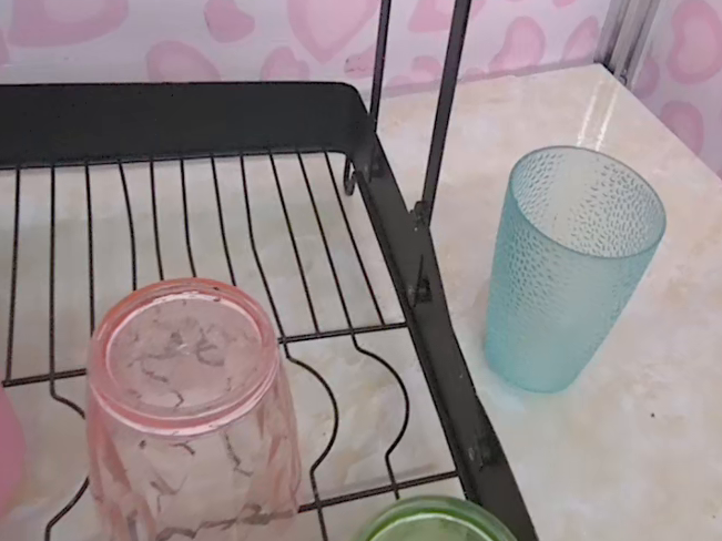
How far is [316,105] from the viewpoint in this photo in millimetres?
486

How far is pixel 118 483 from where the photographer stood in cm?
27.8

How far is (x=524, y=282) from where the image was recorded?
352 millimetres

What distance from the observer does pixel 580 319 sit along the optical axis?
1.161 feet

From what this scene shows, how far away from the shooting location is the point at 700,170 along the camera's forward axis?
57.7cm

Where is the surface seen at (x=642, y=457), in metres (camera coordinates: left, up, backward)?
(-0.156, -0.097, -0.387)

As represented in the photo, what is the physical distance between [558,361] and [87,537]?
0.230m

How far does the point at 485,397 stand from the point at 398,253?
89 mm

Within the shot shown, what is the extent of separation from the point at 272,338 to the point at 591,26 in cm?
53.5

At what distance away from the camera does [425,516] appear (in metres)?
0.234

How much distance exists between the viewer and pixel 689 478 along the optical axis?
380mm

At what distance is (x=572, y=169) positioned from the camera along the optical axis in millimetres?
381

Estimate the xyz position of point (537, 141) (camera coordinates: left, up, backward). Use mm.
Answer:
(-142, 95, -579)

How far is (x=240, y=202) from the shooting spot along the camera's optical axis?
1.608 feet

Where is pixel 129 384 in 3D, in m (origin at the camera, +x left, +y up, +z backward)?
(0.075, -0.036, -0.264)
